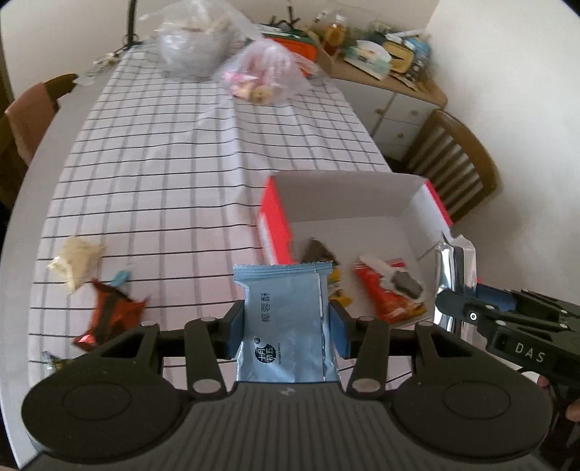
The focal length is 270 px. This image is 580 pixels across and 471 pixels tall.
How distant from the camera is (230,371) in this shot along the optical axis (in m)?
0.285

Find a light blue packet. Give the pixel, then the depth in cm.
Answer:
(286,326), 13.3 cm

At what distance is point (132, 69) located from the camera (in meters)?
0.561

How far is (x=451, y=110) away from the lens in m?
0.928

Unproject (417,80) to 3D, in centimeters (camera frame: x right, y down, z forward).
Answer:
(58.5, -72.3, 95.6)

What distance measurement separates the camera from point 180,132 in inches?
18.62

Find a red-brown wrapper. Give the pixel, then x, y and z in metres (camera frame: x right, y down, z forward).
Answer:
[109,313], at (-0.193, 0.078, 0.240)

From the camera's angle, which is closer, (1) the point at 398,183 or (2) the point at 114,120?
(1) the point at 398,183

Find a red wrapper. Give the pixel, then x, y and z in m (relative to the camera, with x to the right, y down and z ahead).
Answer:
[390,294], at (0.147, 0.075, 0.364)

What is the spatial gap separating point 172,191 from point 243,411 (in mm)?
405

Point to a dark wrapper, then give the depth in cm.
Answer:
(317,252), 36.6 cm

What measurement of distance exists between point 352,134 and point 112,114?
1.858ft

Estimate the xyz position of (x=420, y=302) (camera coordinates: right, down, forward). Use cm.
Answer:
(19.9, 9.1, 36.3)

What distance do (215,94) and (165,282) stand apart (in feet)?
1.565

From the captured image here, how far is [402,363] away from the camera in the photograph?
0.344 metres

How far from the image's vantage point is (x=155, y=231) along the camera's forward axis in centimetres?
35.8

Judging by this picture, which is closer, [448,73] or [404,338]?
[404,338]

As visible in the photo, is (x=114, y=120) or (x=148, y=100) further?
(x=148, y=100)

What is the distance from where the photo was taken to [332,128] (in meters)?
0.599

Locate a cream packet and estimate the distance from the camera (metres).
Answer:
(76, 263), 0.265 metres

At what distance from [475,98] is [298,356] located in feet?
3.935

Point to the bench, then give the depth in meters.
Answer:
(152, 174), 0.407 meters

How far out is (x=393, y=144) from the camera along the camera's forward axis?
3.621 ft
